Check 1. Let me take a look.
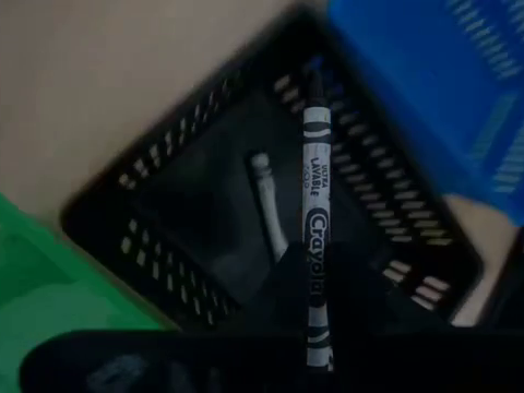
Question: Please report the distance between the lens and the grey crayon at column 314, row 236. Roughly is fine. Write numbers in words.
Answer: Ninety-eight millimetres.

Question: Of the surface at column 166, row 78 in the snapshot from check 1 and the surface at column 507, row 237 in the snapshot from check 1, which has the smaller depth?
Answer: The surface at column 166, row 78 in the snapshot from check 1.

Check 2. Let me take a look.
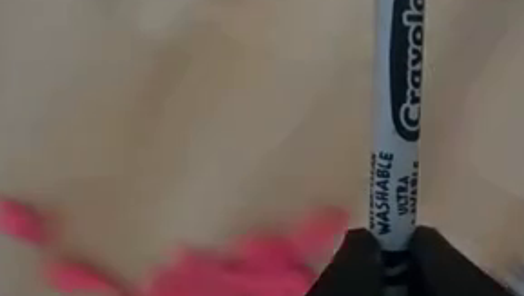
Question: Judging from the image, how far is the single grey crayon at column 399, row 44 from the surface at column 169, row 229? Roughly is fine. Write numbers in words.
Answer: One hundred sixty-seven millimetres.

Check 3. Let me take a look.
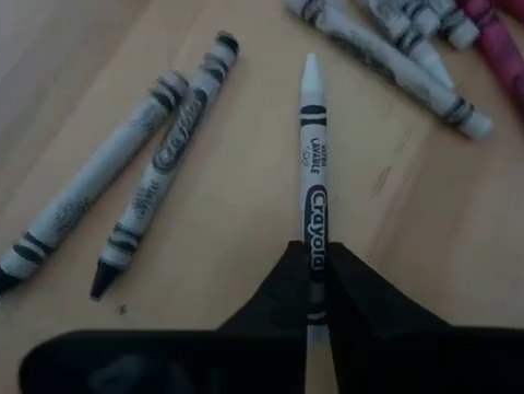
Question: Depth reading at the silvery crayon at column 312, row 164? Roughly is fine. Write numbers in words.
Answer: One hundred ten millimetres.

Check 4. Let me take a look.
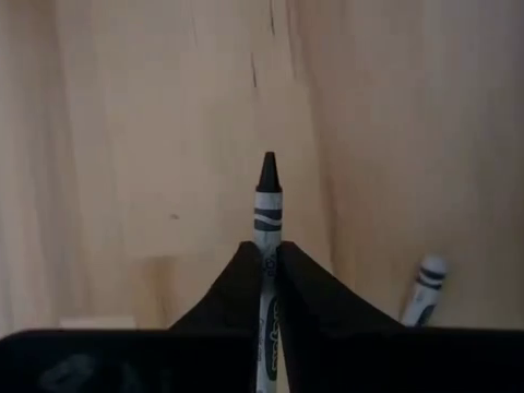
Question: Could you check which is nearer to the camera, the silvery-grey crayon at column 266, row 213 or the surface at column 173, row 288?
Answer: The silvery-grey crayon at column 266, row 213.

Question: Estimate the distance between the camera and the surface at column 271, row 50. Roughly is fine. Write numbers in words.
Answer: One hundred forty-five millimetres.

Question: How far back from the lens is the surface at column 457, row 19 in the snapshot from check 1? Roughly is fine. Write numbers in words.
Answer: Two hundred fourteen millimetres.

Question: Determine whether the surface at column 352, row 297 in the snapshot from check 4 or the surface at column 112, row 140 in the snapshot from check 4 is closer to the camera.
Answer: The surface at column 352, row 297 in the snapshot from check 4.

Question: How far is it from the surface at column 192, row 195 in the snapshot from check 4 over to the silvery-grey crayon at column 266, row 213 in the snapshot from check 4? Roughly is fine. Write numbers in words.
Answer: Sixty-two millimetres.

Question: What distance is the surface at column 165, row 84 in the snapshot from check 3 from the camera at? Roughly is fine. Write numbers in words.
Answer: One hundred fourteen millimetres.

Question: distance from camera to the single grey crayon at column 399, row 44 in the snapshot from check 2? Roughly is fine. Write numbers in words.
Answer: Eighty-nine millimetres.

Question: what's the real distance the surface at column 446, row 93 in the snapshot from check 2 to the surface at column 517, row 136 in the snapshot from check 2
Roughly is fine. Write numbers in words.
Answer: Thirty-three millimetres.

